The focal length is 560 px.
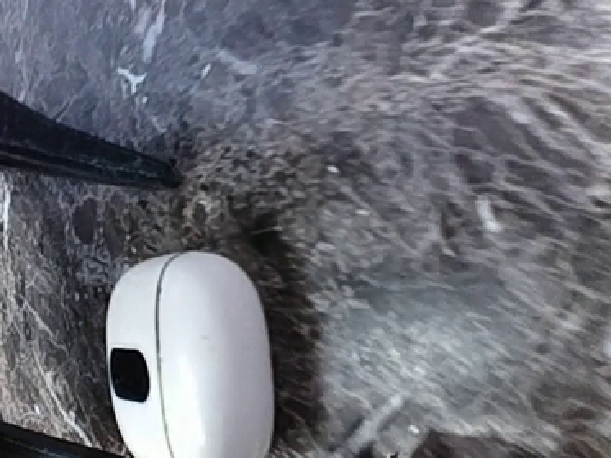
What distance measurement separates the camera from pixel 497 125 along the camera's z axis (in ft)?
0.30

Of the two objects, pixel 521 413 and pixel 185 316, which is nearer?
pixel 521 413

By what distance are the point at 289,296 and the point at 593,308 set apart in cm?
6.4

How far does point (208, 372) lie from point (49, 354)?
12.0 cm

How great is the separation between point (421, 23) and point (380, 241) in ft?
0.14

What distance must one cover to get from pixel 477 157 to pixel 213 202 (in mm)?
68

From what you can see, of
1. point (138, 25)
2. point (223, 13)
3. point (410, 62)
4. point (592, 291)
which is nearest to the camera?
point (592, 291)

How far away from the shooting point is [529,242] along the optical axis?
8.9 centimetres

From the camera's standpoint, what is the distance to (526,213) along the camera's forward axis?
89 mm

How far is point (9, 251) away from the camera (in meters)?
0.23

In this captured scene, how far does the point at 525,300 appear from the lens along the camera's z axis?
3.49 inches

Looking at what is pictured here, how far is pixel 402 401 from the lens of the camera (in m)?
0.10

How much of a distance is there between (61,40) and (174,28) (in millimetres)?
80

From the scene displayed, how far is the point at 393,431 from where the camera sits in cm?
10.3

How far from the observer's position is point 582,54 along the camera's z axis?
0.271 feet

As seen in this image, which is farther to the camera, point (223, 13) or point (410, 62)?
point (223, 13)

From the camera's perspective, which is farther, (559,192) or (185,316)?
(185,316)

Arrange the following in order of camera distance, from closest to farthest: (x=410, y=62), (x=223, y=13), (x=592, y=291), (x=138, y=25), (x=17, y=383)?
1. (x=592, y=291)
2. (x=410, y=62)
3. (x=223, y=13)
4. (x=138, y=25)
5. (x=17, y=383)

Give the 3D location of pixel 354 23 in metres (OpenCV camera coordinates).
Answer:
(0.011, -0.043, 0.112)

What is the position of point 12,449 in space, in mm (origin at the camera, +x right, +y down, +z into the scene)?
(-85, 66, 141)

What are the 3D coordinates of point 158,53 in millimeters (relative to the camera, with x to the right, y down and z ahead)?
(-43, -52, 157)

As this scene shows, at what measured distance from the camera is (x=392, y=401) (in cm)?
10.4
